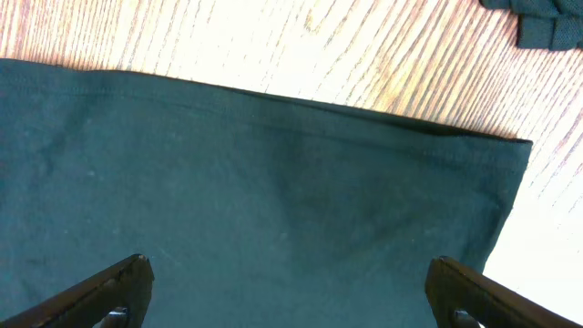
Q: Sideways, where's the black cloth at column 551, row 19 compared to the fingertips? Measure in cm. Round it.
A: Right 14 centimeters.
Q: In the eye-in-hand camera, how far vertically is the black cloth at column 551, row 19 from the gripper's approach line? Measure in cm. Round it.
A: Up 8 centimeters.
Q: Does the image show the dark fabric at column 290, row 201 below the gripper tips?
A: No.
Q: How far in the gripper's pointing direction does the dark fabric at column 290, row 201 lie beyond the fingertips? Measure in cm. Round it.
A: 11 centimeters.
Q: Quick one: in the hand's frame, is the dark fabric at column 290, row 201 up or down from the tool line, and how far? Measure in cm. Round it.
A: Down 4 centimeters.
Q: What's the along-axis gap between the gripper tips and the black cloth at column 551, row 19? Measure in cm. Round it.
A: 10 centimeters.
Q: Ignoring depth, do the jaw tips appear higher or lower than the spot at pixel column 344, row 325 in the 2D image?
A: Higher.
